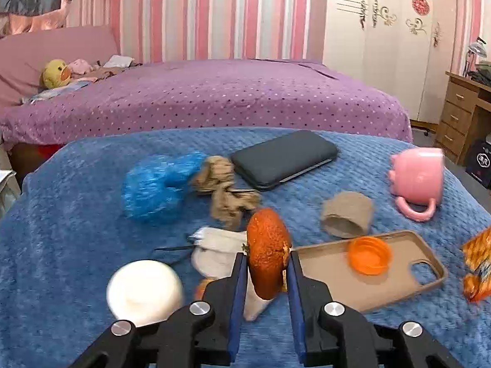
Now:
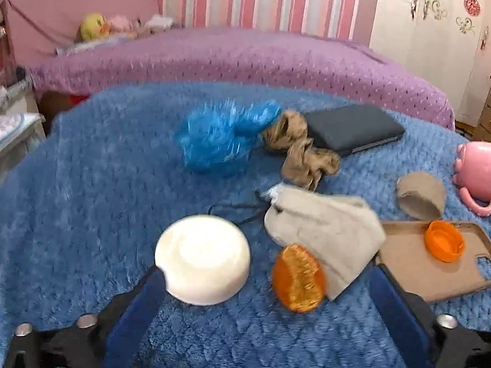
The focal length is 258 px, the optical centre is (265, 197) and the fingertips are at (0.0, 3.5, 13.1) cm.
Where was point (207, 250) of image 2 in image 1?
[145, 289]
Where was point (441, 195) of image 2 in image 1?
[366, 211]
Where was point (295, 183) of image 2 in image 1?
[221, 222]
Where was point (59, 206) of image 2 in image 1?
[34, 261]
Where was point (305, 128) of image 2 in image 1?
[229, 170]
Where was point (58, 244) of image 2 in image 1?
[37, 293]
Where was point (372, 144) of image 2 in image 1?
[303, 171]
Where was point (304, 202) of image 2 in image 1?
[224, 240]
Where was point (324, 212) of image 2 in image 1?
[240, 247]
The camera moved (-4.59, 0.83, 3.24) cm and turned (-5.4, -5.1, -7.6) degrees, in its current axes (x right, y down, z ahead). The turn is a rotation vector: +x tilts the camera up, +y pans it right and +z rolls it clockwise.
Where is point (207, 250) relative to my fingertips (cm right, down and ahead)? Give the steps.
In image 1: (145, 289)
Lens distortion: too large to triangulate
Depth ≈ 14.4 cm
Right of the camera ≈ -3.4 cm
Down from the camera ≈ 3.1 cm
Offset = (right, down, depth) - fingertips = (-3.4, 3.1, 14.4) - (0.0, 3.5, 13.1) = (-3.4, -0.4, 1.3) cm
Between the fingers? maybe
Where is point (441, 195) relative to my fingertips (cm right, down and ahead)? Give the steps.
In image 1: (366, 211)
Lens distortion: too large to triangulate
Depth ≈ 21.0 cm
Right of the camera ≈ 17.2 cm
Down from the camera ≈ -0.2 cm
Offset = (right, down, depth) - fingertips = (17.2, -0.2, 21.0) - (0.0, 3.5, 13.1) = (17.2, -3.7, 7.9) cm
Between the fingers? no
